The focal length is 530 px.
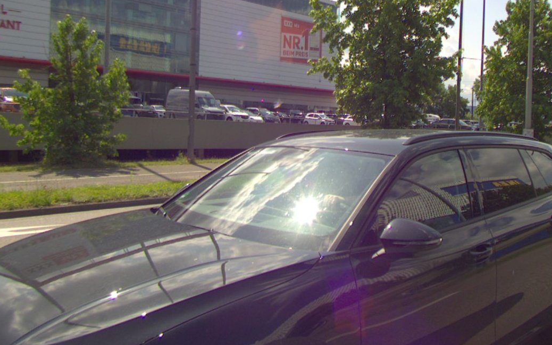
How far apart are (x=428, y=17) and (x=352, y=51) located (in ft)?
13.1

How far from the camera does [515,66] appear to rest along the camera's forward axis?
113ft

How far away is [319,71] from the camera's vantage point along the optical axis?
25.8m

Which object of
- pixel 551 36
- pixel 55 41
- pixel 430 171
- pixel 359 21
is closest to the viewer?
pixel 430 171

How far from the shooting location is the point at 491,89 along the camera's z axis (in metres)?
35.3

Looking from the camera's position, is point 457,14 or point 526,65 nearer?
point 457,14

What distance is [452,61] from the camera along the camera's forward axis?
2465 cm

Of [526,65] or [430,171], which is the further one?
[526,65]

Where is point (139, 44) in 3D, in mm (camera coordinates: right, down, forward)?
(-20560, -18371, 77695)

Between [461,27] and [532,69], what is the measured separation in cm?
770

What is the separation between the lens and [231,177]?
357 cm

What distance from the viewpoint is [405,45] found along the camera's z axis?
23710 millimetres

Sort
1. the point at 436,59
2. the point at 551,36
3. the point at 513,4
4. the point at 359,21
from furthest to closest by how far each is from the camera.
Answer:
the point at 513,4, the point at 551,36, the point at 359,21, the point at 436,59

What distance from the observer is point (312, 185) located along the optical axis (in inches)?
163

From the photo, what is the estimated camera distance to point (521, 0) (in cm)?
3438

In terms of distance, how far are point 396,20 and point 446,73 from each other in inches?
128

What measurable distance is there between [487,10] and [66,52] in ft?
121

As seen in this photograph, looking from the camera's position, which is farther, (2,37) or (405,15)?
(2,37)

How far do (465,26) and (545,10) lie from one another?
10.0 meters

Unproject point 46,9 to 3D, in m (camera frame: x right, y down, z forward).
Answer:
(-30.54, -20.71, 68.25)

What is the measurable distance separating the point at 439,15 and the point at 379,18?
3125 mm

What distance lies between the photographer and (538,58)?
32899 mm

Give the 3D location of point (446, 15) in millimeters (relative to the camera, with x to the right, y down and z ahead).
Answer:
(7851, -6928, 23846)
